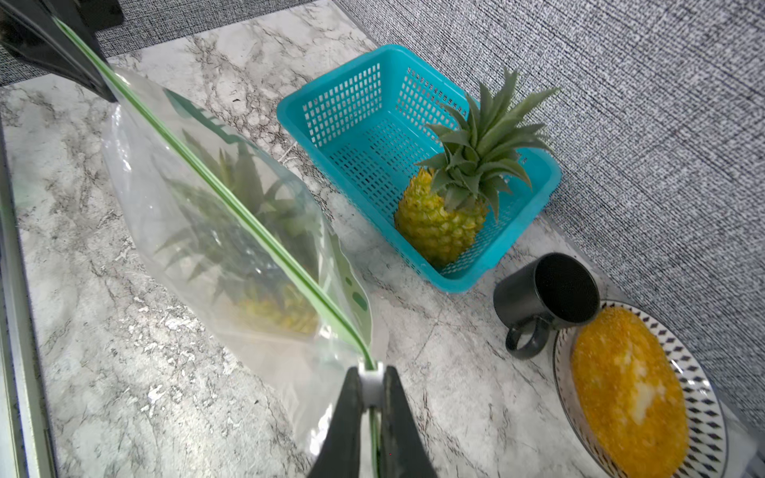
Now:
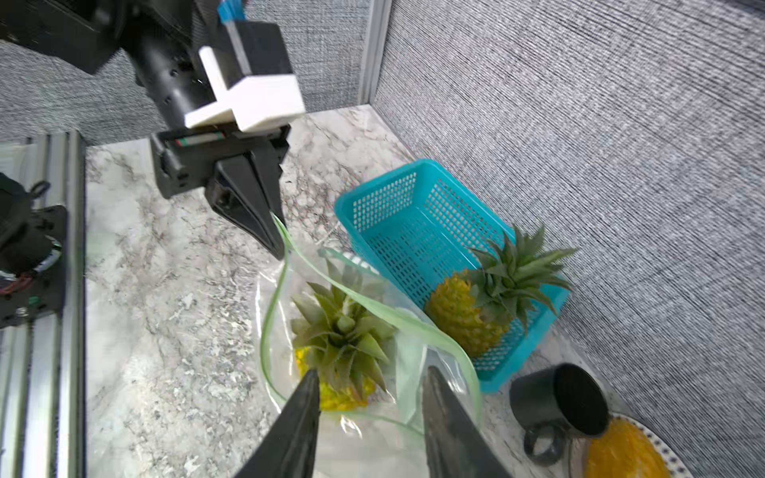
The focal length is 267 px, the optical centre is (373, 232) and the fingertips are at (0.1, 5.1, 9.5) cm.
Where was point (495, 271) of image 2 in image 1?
[449, 138]
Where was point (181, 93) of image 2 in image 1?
out of view
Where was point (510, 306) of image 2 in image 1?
[473, 183]
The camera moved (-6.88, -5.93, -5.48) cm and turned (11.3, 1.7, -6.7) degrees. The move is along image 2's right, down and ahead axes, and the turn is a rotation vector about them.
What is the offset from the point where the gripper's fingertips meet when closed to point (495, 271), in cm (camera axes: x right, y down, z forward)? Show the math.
Match in image 1: (449, 138)
Lens distortion: small, but non-square pixels can throw off triangulation
Estimated depth ≈ 29.0 cm
Right of the camera ≈ 13.3 cm
Down from the camera ≈ 3.9 cm
From the fingertips = (right, down, depth) - fingertips = (13.3, 3.9, 29.0) - (0.1, 5.1, 9.5) = (13.2, -1.2, 19.5) cm
Between the fingers? no
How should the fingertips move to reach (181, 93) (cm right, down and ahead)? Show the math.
Match in image 1: out of view, so can't triangulate
Estimated depth ≈ 20.5 cm
Right of the camera ≈ -14.7 cm
Down from the camera ≈ -9.9 cm
From the fingertips = (right, down, depth) - fingertips = (-14.7, -9.9, 20.5) - (0.1, 5.1, 9.5) = (-14.8, -15.0, 11.0) cm
Between the fingers? no
